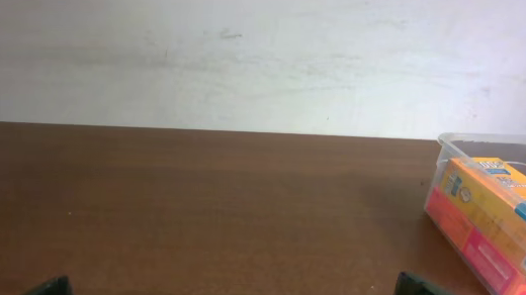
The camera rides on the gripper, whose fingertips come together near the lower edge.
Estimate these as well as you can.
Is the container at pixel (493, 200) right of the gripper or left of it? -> It's right for the container at pixel (493, 200).
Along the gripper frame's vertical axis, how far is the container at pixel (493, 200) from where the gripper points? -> Move 8.5 cm down.
